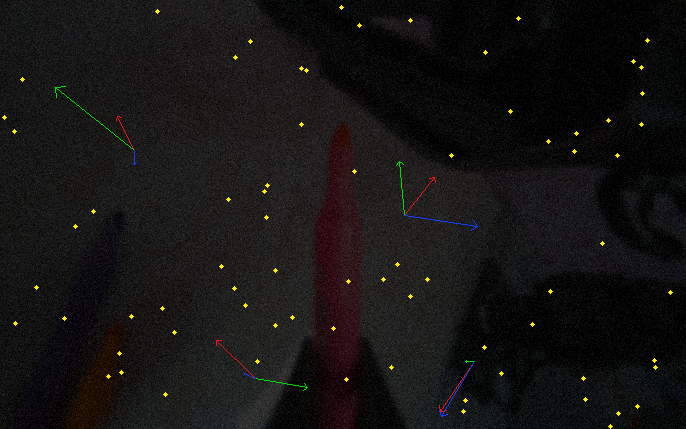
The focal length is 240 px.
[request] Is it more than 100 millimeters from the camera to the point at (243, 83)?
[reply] yes
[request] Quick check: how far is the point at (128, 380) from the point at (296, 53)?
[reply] about 183 millimeters
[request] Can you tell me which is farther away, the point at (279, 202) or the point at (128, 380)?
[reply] the point at (279, 202)
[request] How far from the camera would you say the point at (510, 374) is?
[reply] about 337 millimeters
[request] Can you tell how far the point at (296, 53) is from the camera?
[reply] about 75 millimeters
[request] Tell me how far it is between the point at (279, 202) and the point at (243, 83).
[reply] about 116 millimeters
